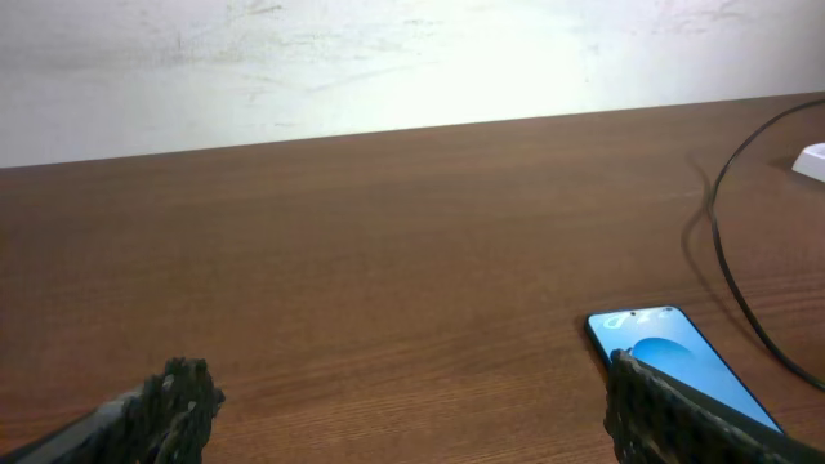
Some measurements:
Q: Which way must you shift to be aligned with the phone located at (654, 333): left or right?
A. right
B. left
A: A
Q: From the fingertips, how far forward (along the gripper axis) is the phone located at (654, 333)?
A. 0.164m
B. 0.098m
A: A
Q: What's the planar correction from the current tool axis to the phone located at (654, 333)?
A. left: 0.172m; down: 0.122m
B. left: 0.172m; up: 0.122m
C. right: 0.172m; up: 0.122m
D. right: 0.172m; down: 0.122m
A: D
